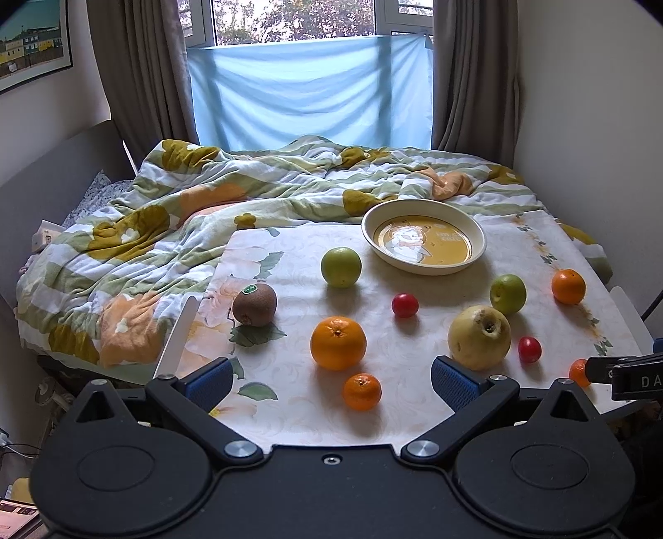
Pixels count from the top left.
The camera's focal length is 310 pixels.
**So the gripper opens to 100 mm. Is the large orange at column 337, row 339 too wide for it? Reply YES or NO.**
NO

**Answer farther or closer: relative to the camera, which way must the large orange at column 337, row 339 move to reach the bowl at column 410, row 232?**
farther

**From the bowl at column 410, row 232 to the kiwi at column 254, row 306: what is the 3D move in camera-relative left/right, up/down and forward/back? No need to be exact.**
left: 221 mm; down: 113 mm; back: 146 mm

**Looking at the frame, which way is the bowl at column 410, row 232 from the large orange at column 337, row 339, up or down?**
up

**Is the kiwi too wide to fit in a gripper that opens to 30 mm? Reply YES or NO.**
YES

